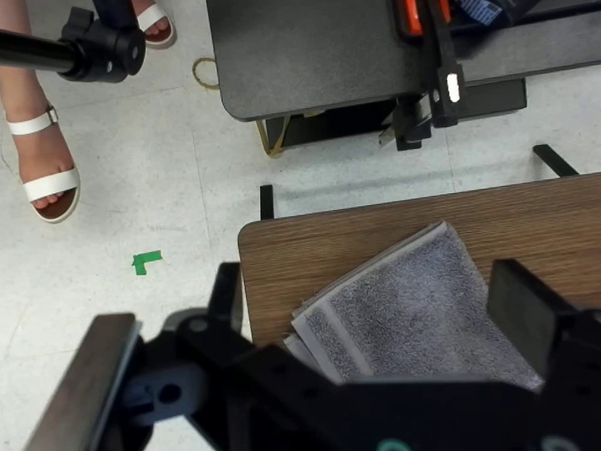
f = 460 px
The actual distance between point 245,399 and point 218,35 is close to 0.324 metres.
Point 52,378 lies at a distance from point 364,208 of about 1.098 metres.
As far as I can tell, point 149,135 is 1.115 metres from the camera.
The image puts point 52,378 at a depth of 1.169 metres.
